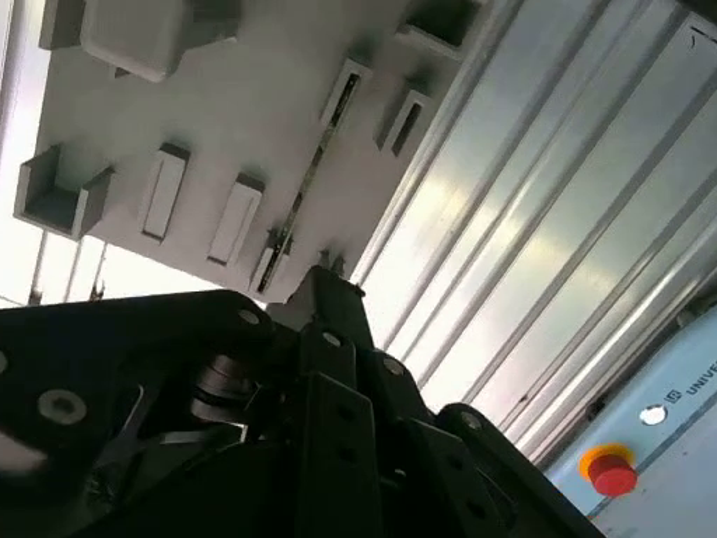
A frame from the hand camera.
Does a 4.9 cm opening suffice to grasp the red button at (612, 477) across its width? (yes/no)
yes
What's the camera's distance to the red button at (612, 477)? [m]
The camera is 0.380 m from the red button at (612, 477).
